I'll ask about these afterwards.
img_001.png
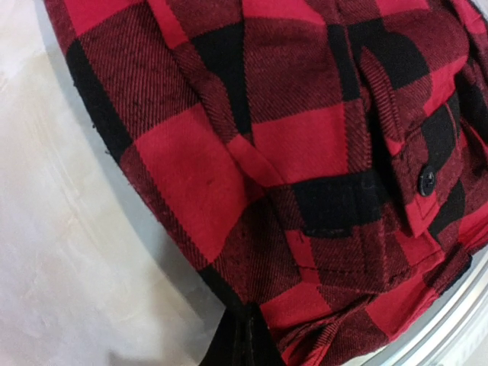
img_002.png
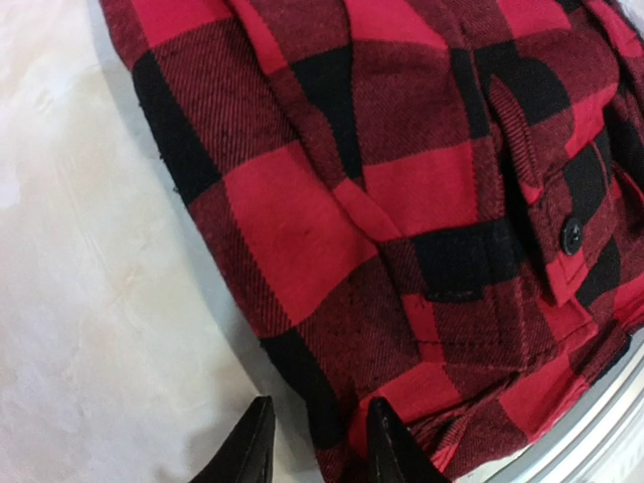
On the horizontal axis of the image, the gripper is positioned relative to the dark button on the left.
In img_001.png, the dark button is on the right.
